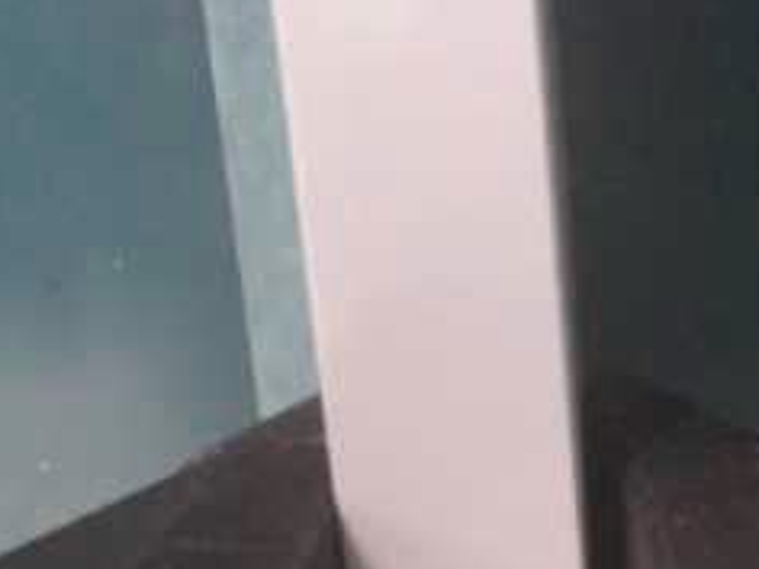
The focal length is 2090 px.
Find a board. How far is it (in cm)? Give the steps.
Location: (451, 493)
Edges: (307, 290), (560, 266)
Size in pixels = √((560 − 307)² + (290 − 266)²) = 254 px
Actual size ≈ 1.5 cm
Distance from the camera = focal length × actual size / size in pixels = 2090 × 1.5 / 254 = 12.3 cm
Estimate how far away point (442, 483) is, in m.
0.123
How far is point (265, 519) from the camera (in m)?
0.116
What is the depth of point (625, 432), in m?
0.140
